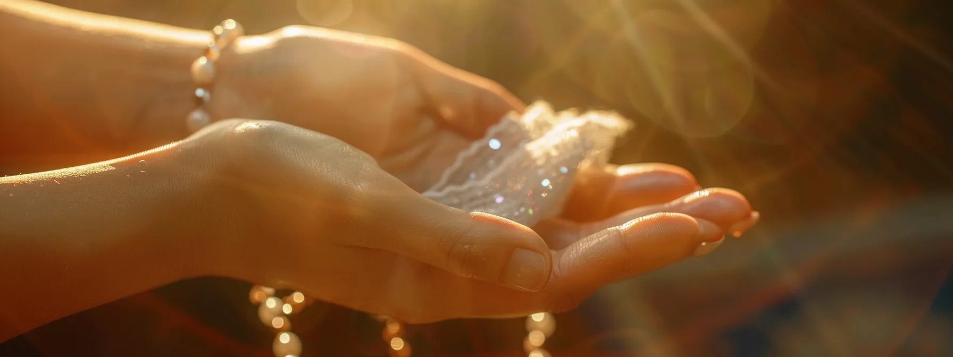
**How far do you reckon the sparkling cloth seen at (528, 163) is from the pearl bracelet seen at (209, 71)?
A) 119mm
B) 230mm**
A) 119mm

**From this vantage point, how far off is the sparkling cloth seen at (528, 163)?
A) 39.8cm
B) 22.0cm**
B) 22.0cm

